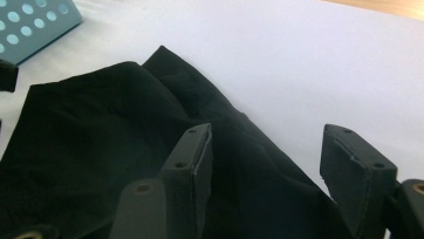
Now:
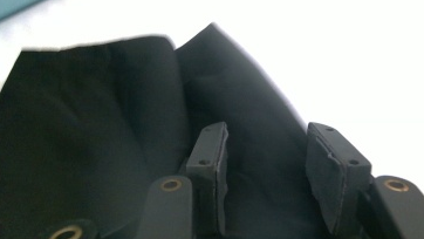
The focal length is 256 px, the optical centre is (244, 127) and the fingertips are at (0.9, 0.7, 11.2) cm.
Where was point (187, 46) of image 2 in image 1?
[149, 62]
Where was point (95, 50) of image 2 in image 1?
[86, 77]
